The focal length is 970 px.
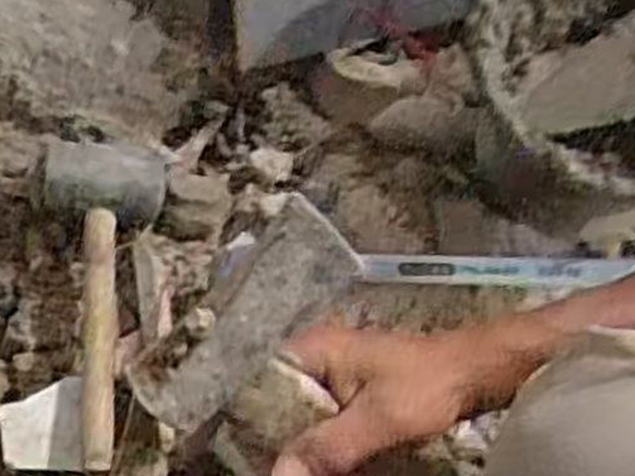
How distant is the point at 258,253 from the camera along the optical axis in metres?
0.364

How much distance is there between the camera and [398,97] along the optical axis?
88.8 cm

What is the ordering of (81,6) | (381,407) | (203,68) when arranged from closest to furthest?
(381,407) → (81,6) → (203,68)

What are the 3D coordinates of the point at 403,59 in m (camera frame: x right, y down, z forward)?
(0.078, -0.164, 0.906)

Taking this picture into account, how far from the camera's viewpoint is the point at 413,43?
924 mm

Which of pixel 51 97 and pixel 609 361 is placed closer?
pixel 609 361

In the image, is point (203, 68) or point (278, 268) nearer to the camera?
point (278, 268)

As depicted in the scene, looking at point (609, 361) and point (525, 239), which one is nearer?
point (609, 361)

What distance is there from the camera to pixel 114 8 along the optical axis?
83.6 centimetres

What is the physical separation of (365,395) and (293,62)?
54.3cm

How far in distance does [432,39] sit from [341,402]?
569 millimetres

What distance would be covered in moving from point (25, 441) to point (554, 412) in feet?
1.788

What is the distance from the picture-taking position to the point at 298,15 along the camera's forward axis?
89.0 cm

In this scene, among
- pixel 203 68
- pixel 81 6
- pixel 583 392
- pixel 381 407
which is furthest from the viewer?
pixel 203 68

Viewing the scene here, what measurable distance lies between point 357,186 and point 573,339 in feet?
1.330

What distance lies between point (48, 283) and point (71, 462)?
19.0 centimetres

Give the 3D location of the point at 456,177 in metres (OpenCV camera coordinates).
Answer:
(0.118, -0.052, 0.849)

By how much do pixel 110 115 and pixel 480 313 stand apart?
1.292 ft

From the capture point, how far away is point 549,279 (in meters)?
0.771

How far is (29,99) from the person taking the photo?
883mm

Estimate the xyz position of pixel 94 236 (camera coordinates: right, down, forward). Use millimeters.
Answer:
(-201, -1, 862)

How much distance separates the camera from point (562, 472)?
353 mm

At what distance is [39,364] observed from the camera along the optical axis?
0.835m
